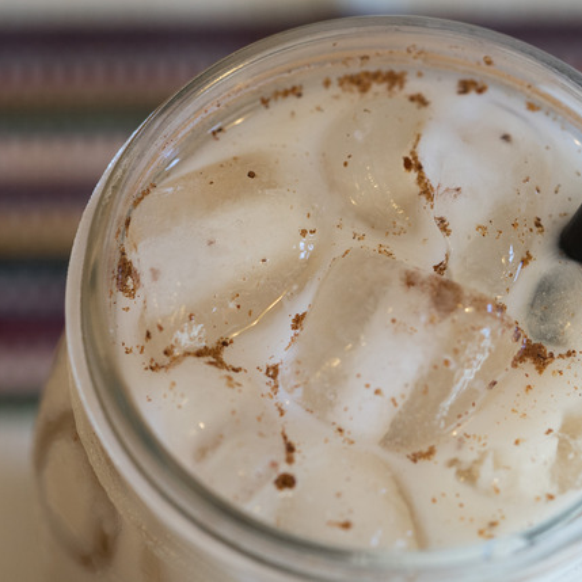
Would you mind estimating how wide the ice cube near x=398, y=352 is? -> roughly 2.7 centimeters
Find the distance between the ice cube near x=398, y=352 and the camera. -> roughly 20.3 centimeters
